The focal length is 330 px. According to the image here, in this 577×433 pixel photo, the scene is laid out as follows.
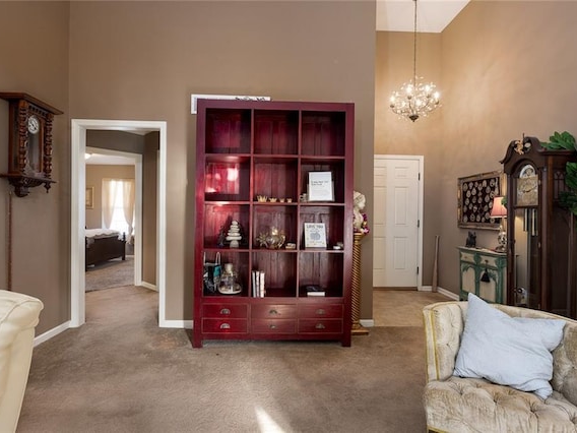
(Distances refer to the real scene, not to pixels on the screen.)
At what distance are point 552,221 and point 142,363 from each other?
366 cm

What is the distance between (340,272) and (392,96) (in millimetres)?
3394

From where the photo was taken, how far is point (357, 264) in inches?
139

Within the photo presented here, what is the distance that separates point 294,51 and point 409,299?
12.5 feet

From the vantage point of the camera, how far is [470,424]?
56.2 inches

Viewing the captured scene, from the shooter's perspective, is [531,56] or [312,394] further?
[531,56]

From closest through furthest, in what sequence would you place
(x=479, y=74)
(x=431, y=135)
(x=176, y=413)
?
(x=176, y=413) < (x=479, y=74) < (x=431, y=135)

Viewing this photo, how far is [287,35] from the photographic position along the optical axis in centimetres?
362

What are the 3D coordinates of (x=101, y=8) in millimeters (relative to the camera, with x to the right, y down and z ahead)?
(-2009, -2224, 3484)

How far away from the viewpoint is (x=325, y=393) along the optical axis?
91.6 inches

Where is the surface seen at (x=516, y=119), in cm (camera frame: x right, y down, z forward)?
(269, -114, 394)

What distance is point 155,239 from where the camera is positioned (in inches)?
213

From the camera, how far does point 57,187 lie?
11.0 ft

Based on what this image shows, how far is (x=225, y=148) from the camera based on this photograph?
11.3ft

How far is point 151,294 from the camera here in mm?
5071

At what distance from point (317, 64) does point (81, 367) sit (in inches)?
144

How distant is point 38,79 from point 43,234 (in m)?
1.47

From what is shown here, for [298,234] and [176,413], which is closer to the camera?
[176,413]

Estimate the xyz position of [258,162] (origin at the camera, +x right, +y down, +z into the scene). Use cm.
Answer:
(-31, -56, 342)

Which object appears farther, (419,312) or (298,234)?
(419,312)

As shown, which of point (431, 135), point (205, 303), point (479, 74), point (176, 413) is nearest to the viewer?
point (176, 413)

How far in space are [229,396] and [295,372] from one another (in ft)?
1.93

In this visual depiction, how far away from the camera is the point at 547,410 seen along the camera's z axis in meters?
1.43
